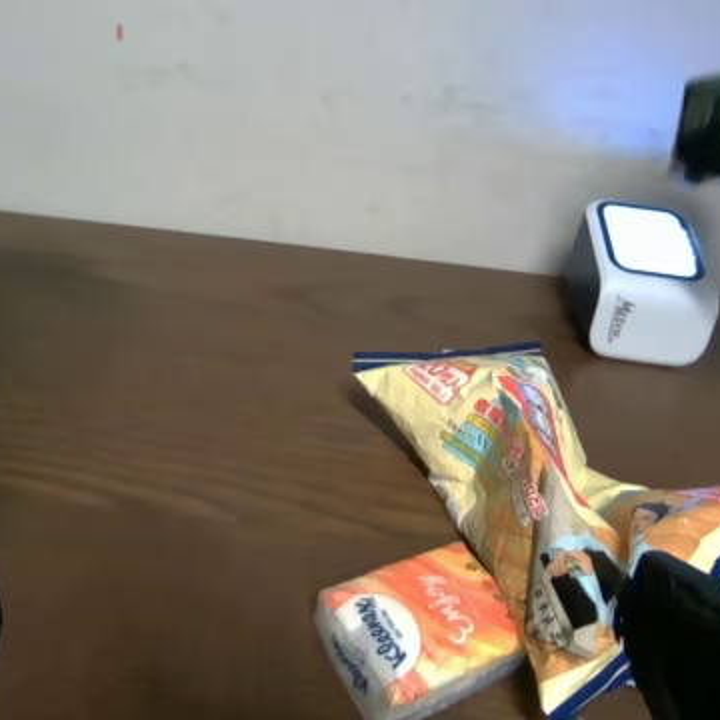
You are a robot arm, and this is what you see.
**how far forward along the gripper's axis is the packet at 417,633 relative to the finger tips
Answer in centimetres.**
9.9

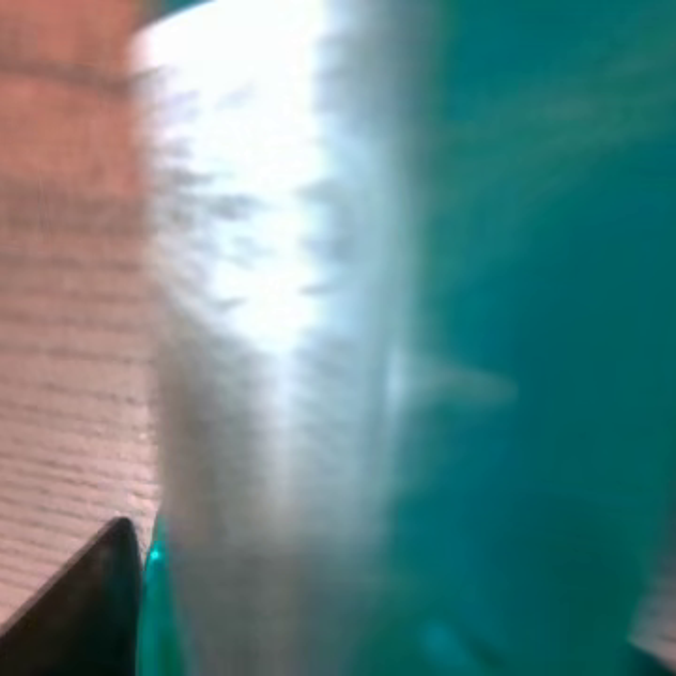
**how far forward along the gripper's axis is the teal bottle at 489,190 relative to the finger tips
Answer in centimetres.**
1.1

